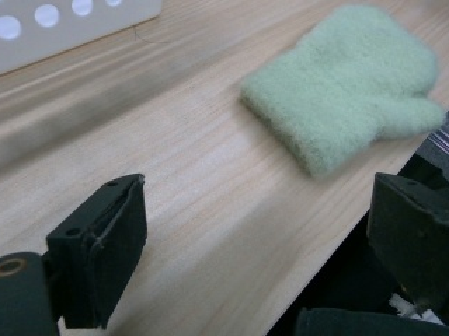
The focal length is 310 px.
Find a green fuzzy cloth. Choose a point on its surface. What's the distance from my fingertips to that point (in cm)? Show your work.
Where the fingertips would meet: pixel (260, 188), depth ≈ 11.4 cm
Green fuzzy cloth: pixel (336, 94), depth ≈ 16.1 cm
Ahead = object depth − fingertip depth = 16.1 − 11.4 = 4.7 cm
Right of the fingertips ≈ 4.4 cm
Down from the fingertips ≈ -4.7 cm
Straight-line distance = √(ahead² + right² + down²) = √(4.7² + 4.4² + (-4.7)²) = 8.0 cm
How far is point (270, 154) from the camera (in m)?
0.141
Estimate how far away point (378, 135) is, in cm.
15.6
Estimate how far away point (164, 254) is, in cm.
11.1
